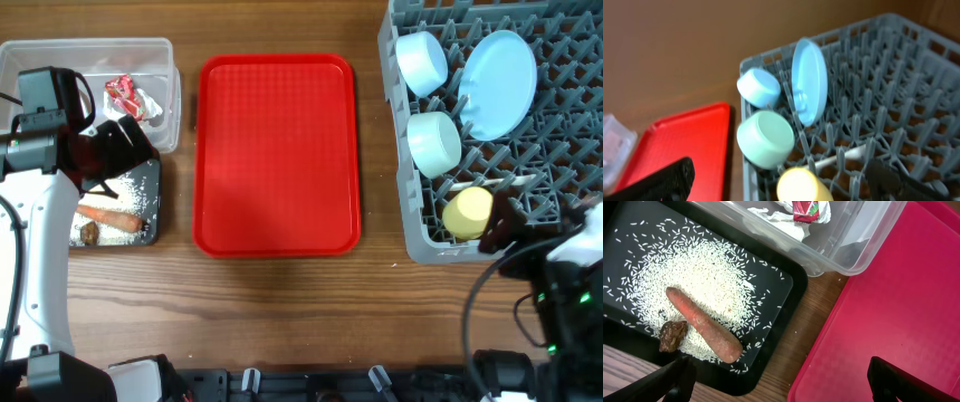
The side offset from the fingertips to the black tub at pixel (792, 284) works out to 1.6 cm to the right.
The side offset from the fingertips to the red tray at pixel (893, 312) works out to 18.3 cm to the right.
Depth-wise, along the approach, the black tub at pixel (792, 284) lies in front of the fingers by 17.8 cm.
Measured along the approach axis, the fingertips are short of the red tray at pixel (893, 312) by 18.7 cm.
